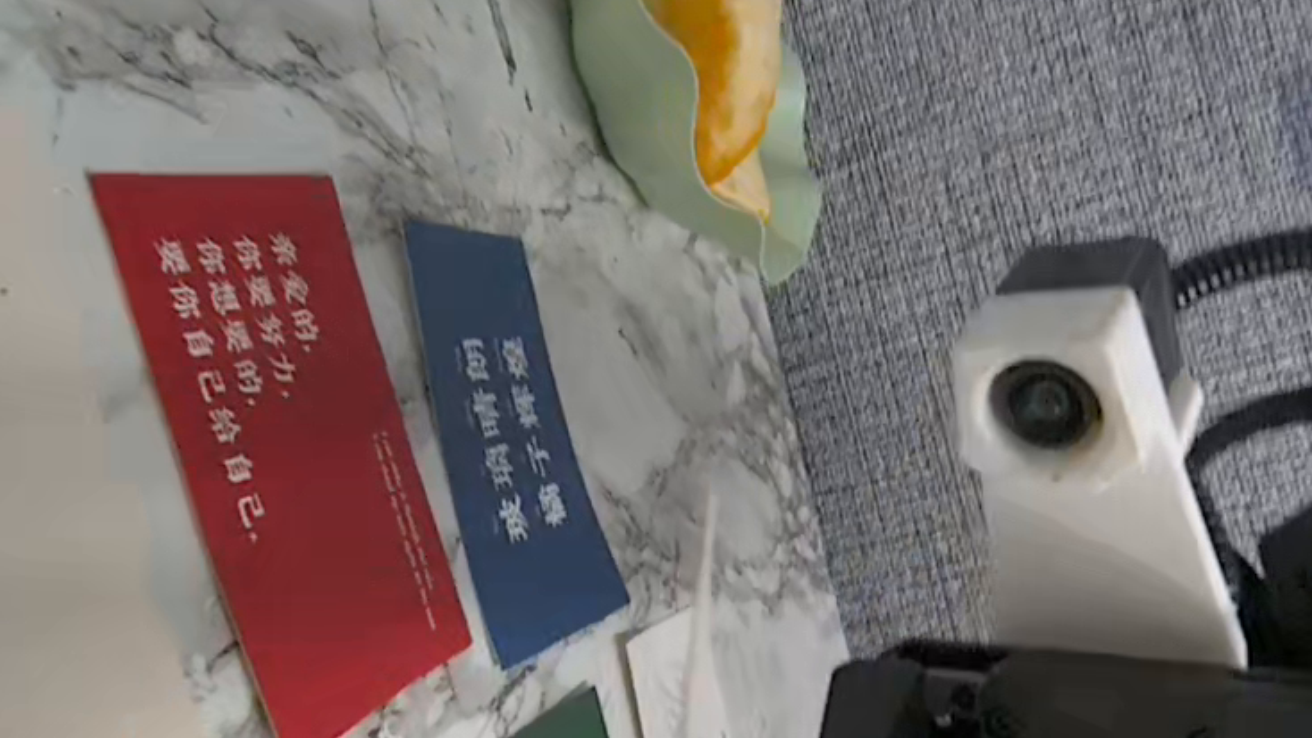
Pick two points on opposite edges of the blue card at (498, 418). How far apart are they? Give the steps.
True size ≈ 14.1 cm
Edges: (441, 226), (564, 638)
Apparent size = √((564 − 441)² + (638 − 226)²) = 430 px
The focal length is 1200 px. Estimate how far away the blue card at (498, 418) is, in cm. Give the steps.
Distance from the camera = focal length × true size ÷ apparent size = 1200 × 14.1 ÷ 430 = 39.3 cm
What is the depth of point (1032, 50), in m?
0.737
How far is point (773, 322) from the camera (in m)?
0.811
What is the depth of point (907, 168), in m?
0.767
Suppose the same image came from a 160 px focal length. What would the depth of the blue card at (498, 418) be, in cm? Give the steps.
Distance from the camera = focal length × true size ÷ apparent size = 160 × 14.1 ÷ 430 = 5.2 cm
